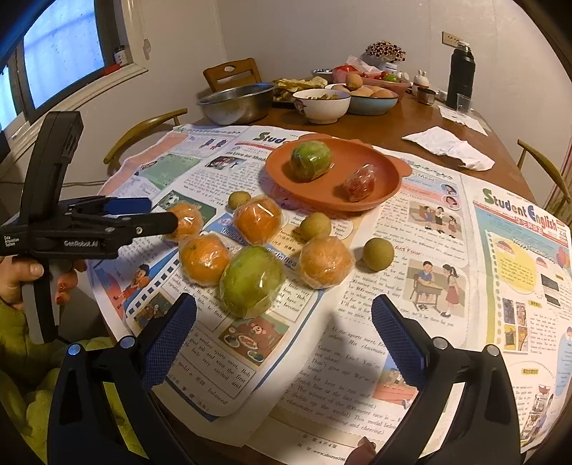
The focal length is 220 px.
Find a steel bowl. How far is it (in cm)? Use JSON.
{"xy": [236, 102], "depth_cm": 36.3}
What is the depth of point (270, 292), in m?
0.13
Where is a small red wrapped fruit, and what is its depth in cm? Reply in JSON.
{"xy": [359, 182], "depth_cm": 20.0}
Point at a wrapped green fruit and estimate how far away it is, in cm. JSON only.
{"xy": [310, 160], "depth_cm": 22.4}
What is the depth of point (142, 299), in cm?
16.6
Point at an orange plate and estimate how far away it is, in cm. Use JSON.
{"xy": [388, 168], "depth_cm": 22.5}
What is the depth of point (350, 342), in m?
0.13
